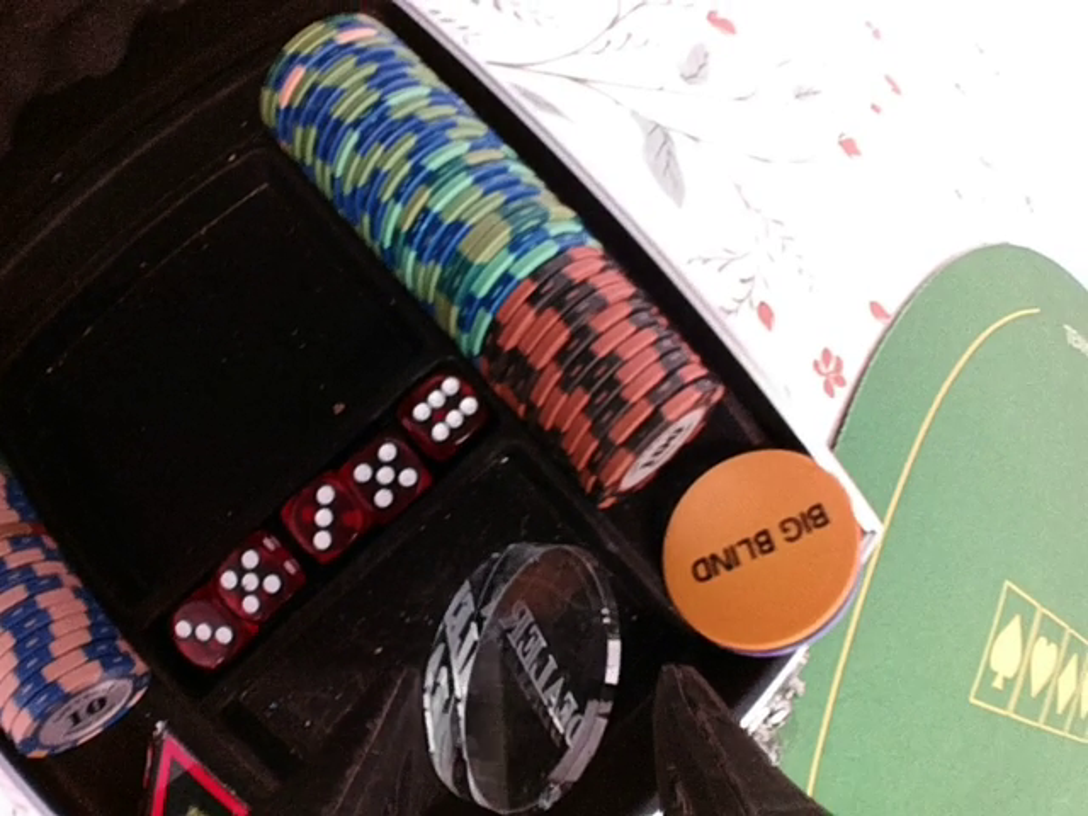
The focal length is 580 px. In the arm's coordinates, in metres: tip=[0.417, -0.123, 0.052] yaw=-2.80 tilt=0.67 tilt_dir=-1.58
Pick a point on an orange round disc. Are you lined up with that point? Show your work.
Orange round disc: at (760, 536)
Where the gripper would land if lowered straight down: (492, 636)
Error right in the picture: about 0.057 m
Error up in the picture: about 0.025 m
Picture right, in the arm's axes = (cos(yaw), sin(yaw)) = (cos(-2.80), sin(-2.80)) = (-0.942, -0.335)
Picture up, in the arm's axes = (-sin(yaw), cos(yaw)) = (0.335, -0.942)
Move = error right * picture right + error up * picture up = 0.057 * (-0.942, -0.335) + 0.025 * (0.335, -0.942) = (-0.045, -0.043) m
New position = tip + move = (0.417, -0.123) + (-0.045, -0.043) = (0.372, -0.166) m
Length of the move = sqrt((-0.045)^2 + (-0.043)^2) = 0.062 m
Lined up (within 0.02 m)? 0.062 >= 0.02, so no
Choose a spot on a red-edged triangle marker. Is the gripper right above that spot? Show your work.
Red-edged triangle marker: at (182, 789)
Where the gripper would land if lowered straight down: (492, 636)
Error right in the picture: about -0.080 m
Error up in the picture: about -0.039 m
Picture right, in the arm's axes = (cos(yaw), sin(yaw)) = (cos(-2.80), sin(-2.80)) = (-0.942, -0.335)
Picture up, in the arm's axes = (-sin(yaw), cos(yaw)) = (0.335, -0.942)
Move = error right * picture right + error up * picture up = -0.080 * (-0.942, -0.335) + (-0.039) * (0.335, -0.942) = (0.062, 0.064) m
New position = tip + move = (0.417, -0.123) + (0.062, 0.064) = (0.479, -0.059) m
Length of the move = sqrt(0.062^2 + 0.064^2) = 0.089 m
Lined up (within 0.02 m)? 0.089 >= 0.02, so no
